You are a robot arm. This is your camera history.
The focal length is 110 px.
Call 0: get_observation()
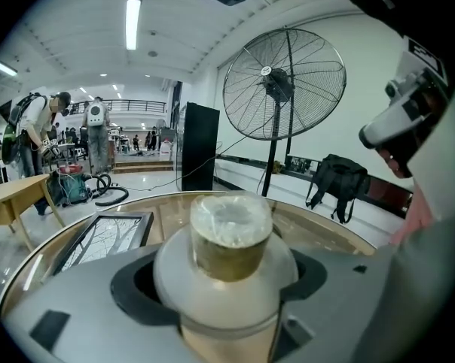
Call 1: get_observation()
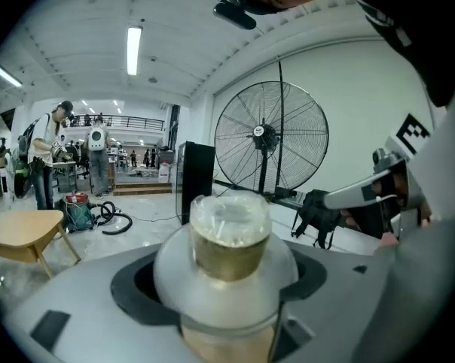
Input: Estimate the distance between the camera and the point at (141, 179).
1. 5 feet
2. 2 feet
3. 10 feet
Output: 3
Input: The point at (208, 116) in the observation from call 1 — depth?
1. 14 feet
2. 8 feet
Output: 2
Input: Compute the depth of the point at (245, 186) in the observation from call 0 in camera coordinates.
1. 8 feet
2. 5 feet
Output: 2
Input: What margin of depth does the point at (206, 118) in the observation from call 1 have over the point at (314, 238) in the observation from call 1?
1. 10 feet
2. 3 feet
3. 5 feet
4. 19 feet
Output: 3
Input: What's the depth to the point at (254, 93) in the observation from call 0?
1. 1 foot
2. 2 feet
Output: 2
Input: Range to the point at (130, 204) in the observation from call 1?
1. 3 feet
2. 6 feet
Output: 2
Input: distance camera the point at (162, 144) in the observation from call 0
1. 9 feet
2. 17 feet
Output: 1
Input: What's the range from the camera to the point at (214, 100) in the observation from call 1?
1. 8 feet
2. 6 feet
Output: 1
